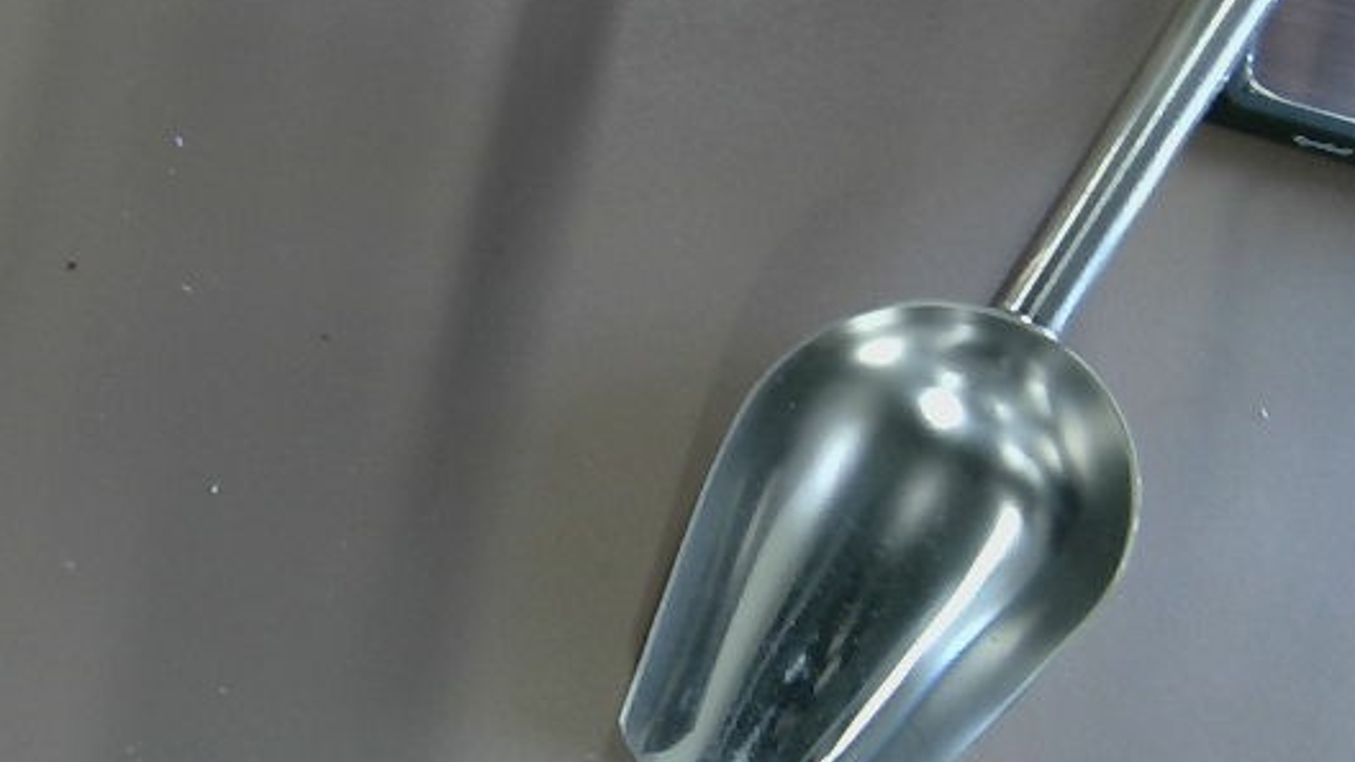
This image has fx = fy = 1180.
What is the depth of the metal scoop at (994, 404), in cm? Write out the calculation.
Physical span ≈ 7.9 cm
Edges: (886, 310), (1132, 524)
Span in pixels = √((1132 - 886)² + (524 - 310)²) = 326 px
Depth = focal length · physical span / span in pixels = 1180 · 7.9 / 326 = 28.6 cm
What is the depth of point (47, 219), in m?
0.317
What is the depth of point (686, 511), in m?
0.323
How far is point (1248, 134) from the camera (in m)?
0.328
